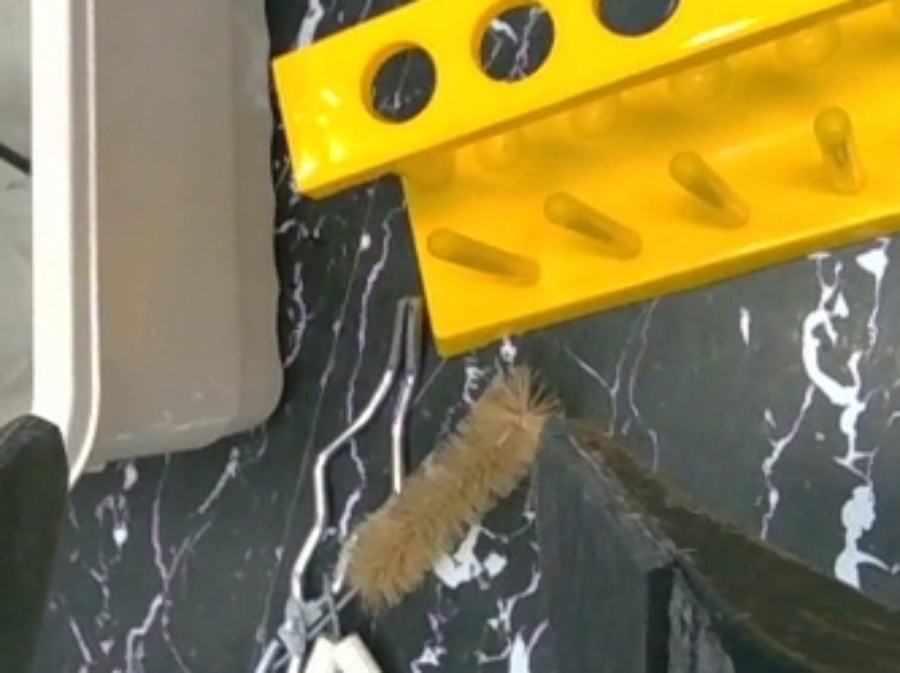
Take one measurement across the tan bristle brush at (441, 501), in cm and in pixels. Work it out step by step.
True size ≈ 8.9 cm
Endpoints: (358, 594), (541, 392)
Size in the image = √((541 - 358)² + (594 - 392)²) = 273 px
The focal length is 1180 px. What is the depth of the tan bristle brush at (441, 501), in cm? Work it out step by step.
Distance from the camera = focal length · true size / size in the image = 1180 · 8.9 / 273 = 38.5 cm
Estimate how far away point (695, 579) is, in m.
0.089
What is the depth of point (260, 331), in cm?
38.9
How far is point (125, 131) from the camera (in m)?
0.308
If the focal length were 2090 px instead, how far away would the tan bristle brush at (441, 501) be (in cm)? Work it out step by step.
Distance from the camera = focal length · true size / size in the image = 2090 · 8.9 / 273 = 68.1 cm
